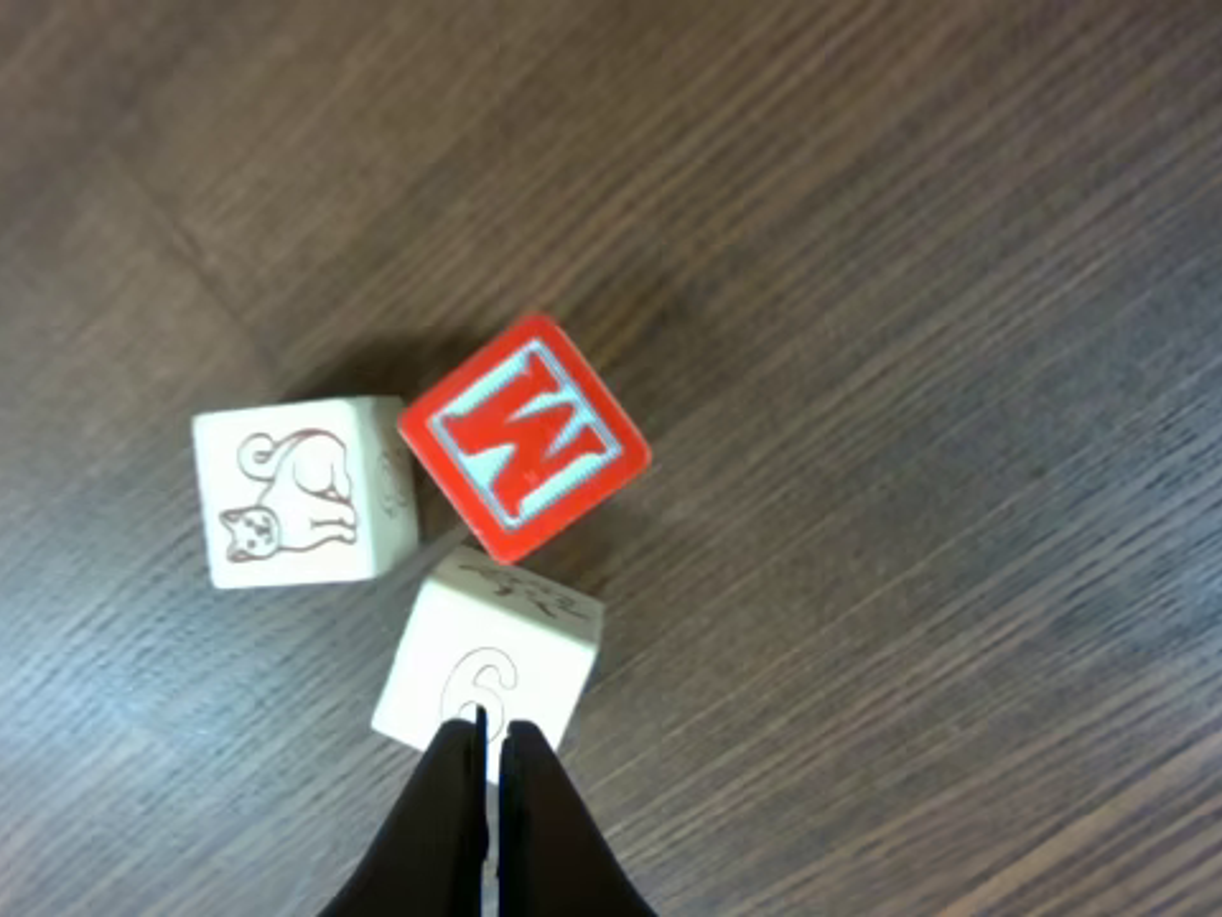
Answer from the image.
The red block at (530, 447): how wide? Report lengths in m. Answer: 0.030
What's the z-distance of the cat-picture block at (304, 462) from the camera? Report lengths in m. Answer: 0.137
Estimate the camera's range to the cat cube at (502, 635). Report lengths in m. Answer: 0.133
